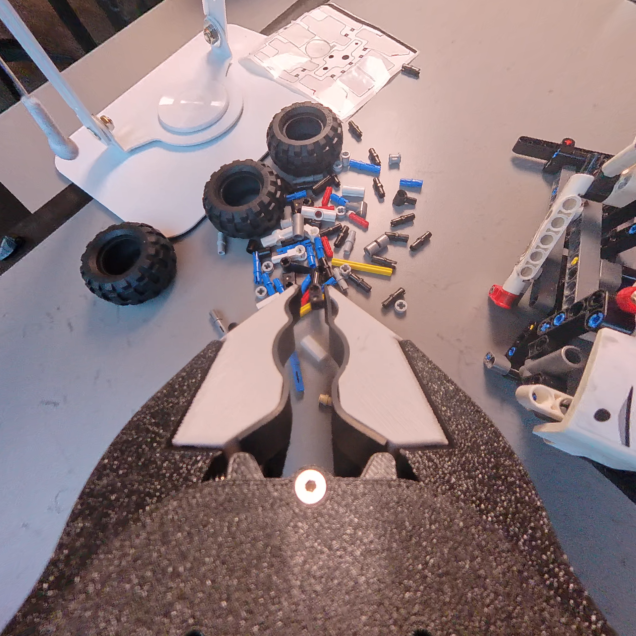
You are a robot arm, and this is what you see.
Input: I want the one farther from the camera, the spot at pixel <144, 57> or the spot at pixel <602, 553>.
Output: Comparing the spot at pixel <144, 57> with the spot at pixel <602, 553>, the object at greater depth is the spot at pixel <144, 57>.
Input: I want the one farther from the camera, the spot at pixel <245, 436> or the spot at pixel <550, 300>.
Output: Comparing the spot at pixel <245, 436> with the spot at pixel <550, 300>, the object at greater depth is the spot at pixel <550, 300>.
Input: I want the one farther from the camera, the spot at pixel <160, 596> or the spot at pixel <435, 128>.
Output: Comparing the spot at pixel <160, 596> with the spot at pixel <435, 128>, the object at greater depth is the spot at pixel <435, 128>.
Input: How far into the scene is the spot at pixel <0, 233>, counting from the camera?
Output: The camera sees the spot at pixel <0, 233> at a depth of 8.5 inches.
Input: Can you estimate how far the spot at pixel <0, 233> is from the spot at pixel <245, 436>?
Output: The vector from the spot at pixel <245, 436> to the spot at pixel <0, 233> has a length of 11.8 inches.
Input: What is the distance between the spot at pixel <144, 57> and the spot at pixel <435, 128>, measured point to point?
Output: distance from the spot at pixel <144, 57> to the spot at pixel <435, 128> is roughly 12.0 inches
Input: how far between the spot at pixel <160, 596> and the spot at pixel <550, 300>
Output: Going straight from the spot at pixel <160, 596> to the spot at pixel <550, 300> covers 7.4 inches.
